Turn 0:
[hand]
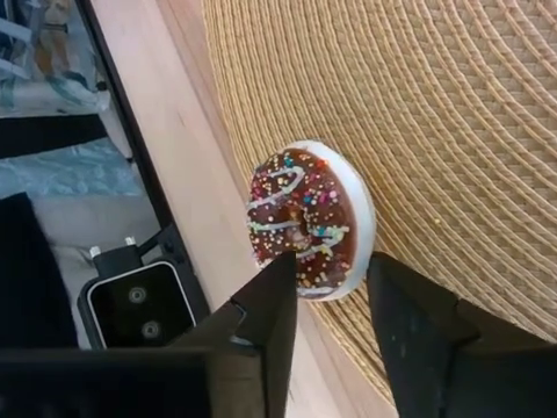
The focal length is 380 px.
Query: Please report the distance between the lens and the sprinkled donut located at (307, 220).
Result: Looks like 0.107m.
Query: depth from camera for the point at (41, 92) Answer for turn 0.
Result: It's 2.226m away.
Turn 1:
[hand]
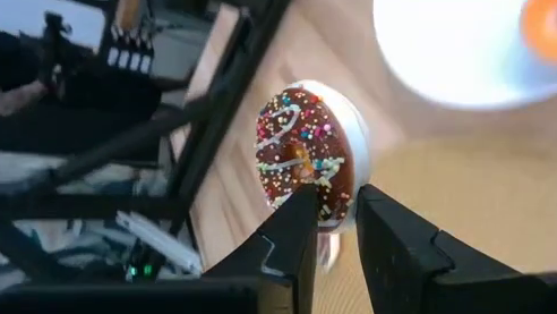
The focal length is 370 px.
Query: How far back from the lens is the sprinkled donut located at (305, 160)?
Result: Depth: 0.112m.
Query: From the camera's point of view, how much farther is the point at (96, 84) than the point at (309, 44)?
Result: Depth difference is 1.295m.
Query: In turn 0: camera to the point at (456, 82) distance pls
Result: Its depth is about 0.087m.
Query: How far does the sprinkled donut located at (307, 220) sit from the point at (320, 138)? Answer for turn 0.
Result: About 0.031m apart.
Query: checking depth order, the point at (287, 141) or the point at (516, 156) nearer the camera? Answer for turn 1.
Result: It looks like the point at (287, 141) is nearer.
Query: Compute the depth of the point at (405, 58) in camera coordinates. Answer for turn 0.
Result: Its depth is about 0.095m.
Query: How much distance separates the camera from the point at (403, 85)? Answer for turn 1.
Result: Around 0.281m.
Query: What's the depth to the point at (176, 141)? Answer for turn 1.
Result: The point at (176, 141) sits about 0.686m away.
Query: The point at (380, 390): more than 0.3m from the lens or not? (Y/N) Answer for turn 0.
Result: N
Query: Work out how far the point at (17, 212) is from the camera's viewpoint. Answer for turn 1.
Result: Approximately 0.496m.
